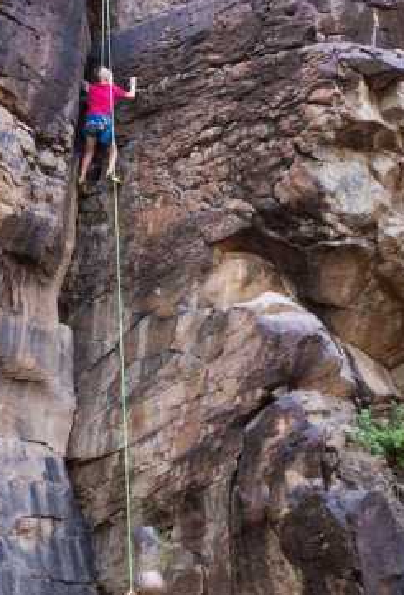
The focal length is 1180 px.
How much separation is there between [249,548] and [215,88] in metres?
4.33

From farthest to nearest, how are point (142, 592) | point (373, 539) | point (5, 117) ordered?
point (5, 117) > point (373, 539) > point (142, 592)

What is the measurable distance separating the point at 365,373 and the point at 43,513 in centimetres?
296

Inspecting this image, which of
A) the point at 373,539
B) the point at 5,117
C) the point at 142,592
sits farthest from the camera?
the point at 5,117

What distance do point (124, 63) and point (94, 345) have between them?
116 inches

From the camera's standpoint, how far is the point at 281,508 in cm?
870

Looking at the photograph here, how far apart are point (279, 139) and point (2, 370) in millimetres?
3116

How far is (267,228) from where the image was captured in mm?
10193

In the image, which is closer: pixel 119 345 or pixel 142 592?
pixel 142 592

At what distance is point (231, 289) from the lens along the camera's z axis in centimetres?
1020

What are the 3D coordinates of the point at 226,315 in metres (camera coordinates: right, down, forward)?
(0.20, 0.15, 9.86)

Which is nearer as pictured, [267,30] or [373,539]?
[373,539]

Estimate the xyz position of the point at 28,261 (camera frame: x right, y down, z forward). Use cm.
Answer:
(-149, -31, 1008)

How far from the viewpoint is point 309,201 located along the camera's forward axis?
32.9 ft

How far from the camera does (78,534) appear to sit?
31.5 feet

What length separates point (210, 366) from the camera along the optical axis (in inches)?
382

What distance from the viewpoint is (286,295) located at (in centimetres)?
1020

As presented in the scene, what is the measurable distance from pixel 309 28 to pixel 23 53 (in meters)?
2.54

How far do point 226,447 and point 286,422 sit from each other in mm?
557

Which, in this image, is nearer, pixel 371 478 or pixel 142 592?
pixel 142 592

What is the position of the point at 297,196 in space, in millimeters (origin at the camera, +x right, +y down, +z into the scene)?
(803, -847, 10062)

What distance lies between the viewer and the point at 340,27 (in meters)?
10.7

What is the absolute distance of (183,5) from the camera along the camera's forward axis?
11.8 metres
